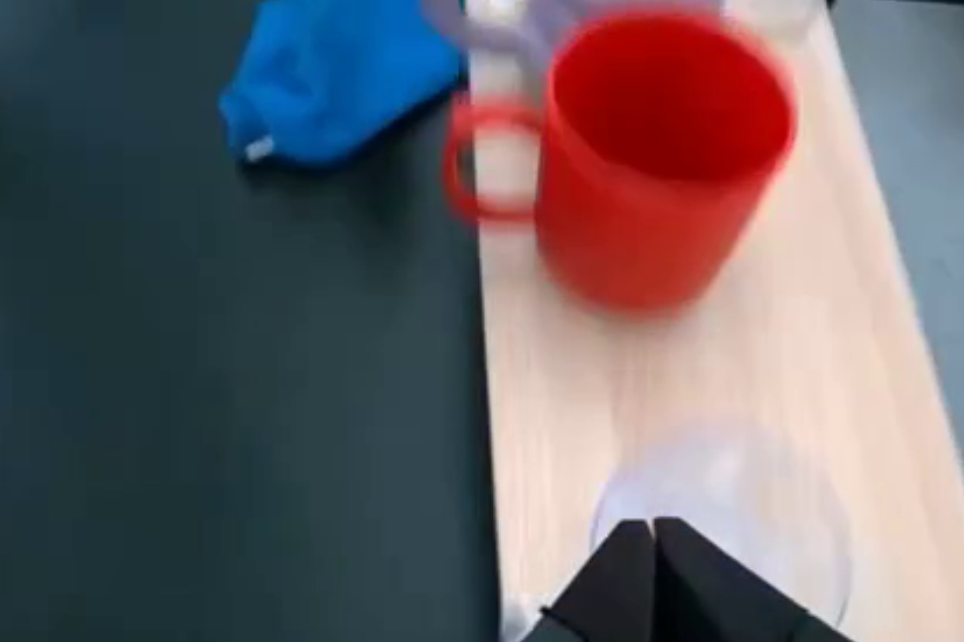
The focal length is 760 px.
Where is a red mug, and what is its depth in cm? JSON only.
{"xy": [667, 122], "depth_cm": 29.3}
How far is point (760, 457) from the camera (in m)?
0.31
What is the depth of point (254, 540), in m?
0.41
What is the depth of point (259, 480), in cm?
42.0
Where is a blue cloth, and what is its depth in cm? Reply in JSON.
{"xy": [345, 59], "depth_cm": 50.3}
